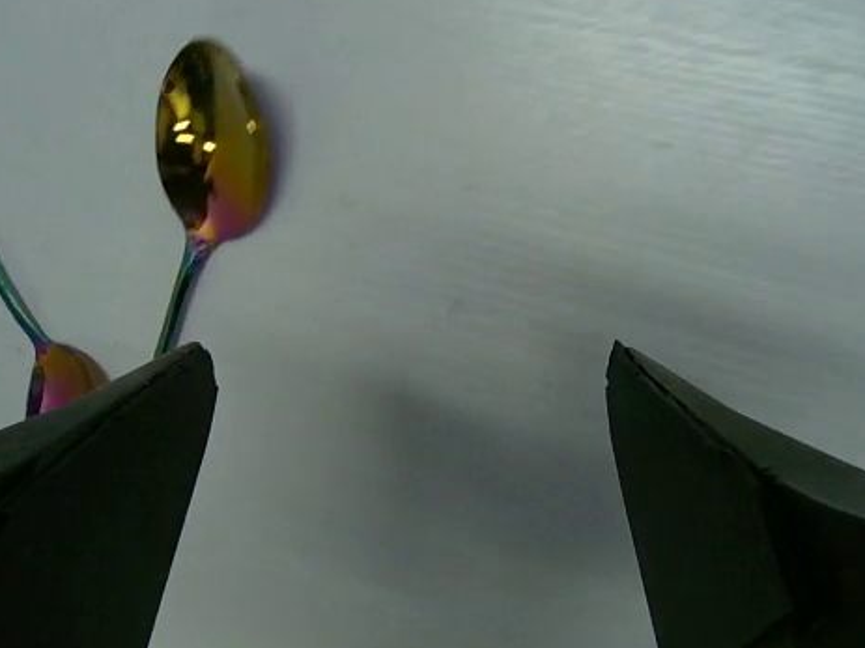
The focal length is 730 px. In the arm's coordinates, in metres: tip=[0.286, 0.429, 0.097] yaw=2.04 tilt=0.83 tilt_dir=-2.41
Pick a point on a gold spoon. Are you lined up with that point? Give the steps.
Gold spoon: pixel (212, 133)
Spot straight below the gripper: (491, 313)
Error right in the picture ~ -0.077 m
Error up in the picture ~ 0.054 m
Picture right, in the arm's axes = (cos(yaw), sin(yaw)) = (cos(2.04), sin(2.04)) = (-0.452, 0.892)
Picture up, in the arm's axes = (-sin(yaw), cos(yaw)) = (-0.892, -0.452)
Move = error right * picture right + error up * picture up = -0.077 * (-0.452, 0.892) + 0.054 * (-0.892, -0.452) = (-0.013, -0.093) m
New position = tip + move = (0.286, 0.429) + (-0.013, -0.093) = (0.273, 0.336) m
Distance to move = sqrt((-0.013)**2 + (-0.093)**2) = 0.094 m
Lined up (within 0.02 m)? 0.094 >= 0.02, so no
